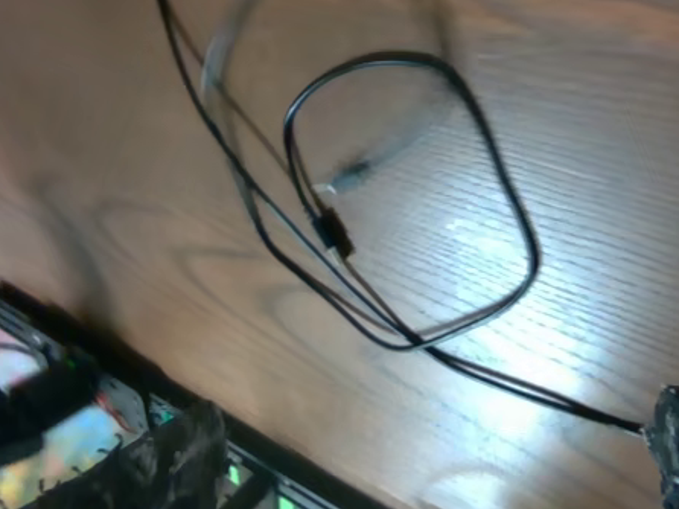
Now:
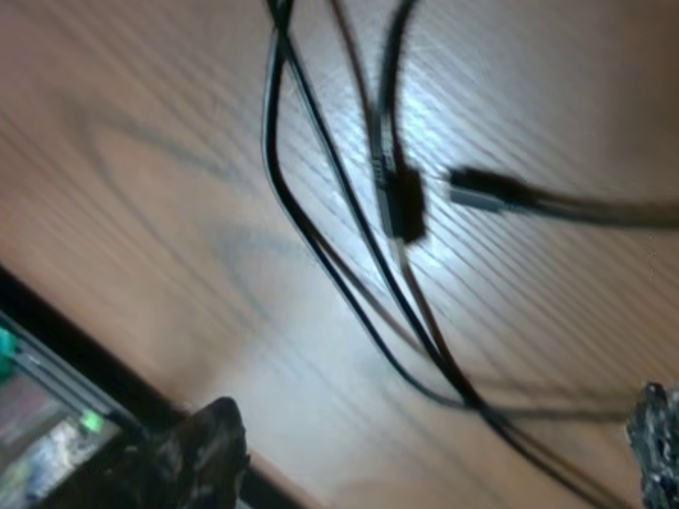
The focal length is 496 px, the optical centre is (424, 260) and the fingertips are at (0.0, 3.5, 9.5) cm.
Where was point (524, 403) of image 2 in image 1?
[445, 331]
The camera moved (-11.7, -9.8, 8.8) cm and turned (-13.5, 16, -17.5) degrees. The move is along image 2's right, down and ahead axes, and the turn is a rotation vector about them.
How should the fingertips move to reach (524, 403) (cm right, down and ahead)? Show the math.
Same point in image 1: (445, 331)
Lens distortion: small
Corrected for the turn = (445, 331) rotated by (13.5, -16, 17.5) degrees = (301, 196)
Parallax in x = 301 − 524 = -223 px
Pixels from centre = 301 − 424 = -123 px
Depth = (focal length × move right − pixels from centre × move ahead) / parallax = (496 × (-11.7) − (-123) × 8.8) / (-223) = (-5803.2 − (-1082.4)) / (-223) = -4720.8 / (-223) = 21.2 cm
Right of the camera = (x − centre x) × depth / focal length = (524 − 424) × 21.2 / 496 = 4.3 cm
Down from the camera = (y − centre y) × depth / focal length = (403 − 260) × 21.2 / 496 = 6.1 cm
From the fingertips = (right, down, depth) − fingertips = (4.3, 6.1, 21.2) − (0.0, 3.5, 9.5) = (4.3, 2.6, 11.7) cm
Between the fingers? no
